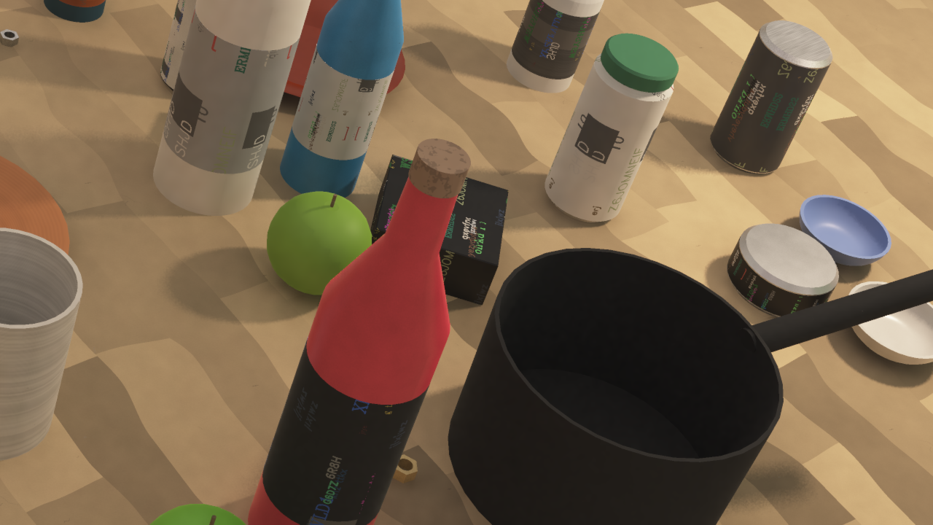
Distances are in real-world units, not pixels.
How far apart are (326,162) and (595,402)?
272 mm

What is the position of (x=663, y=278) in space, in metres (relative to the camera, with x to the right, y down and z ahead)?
(0.137, 0.011, 1.358)

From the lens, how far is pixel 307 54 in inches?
64.03

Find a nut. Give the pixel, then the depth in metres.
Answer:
(9, 38), 1.514 metres

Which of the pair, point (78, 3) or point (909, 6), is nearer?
point (78, 3)

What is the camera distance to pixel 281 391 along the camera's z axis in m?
1.314

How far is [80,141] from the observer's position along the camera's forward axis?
1455 mm

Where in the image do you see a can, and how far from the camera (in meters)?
[770,96], 1.646 meters

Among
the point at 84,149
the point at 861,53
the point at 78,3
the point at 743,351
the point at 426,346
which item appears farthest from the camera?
the point at 861,53

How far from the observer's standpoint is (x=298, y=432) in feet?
3.744

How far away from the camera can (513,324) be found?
1.352 metres

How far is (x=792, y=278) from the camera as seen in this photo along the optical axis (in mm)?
1534

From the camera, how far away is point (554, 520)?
1.247 meters

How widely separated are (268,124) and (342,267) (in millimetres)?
124

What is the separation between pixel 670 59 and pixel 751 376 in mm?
297

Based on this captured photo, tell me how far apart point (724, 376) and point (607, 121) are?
0.819ft

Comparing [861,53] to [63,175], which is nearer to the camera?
[63,175]

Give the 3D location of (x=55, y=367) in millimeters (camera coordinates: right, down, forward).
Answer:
(-246, 63, 1172)

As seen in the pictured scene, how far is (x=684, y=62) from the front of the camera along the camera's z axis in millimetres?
1811
